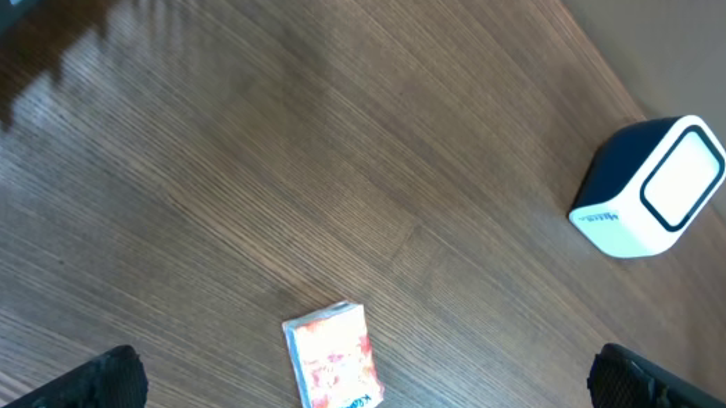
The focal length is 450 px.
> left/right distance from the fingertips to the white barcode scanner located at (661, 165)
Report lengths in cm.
Right by 25.3 centimeters
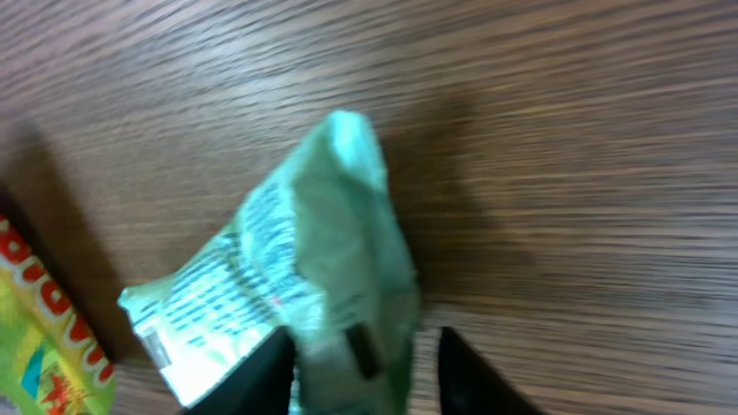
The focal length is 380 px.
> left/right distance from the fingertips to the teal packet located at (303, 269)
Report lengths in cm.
Left by 1.2 centimeters
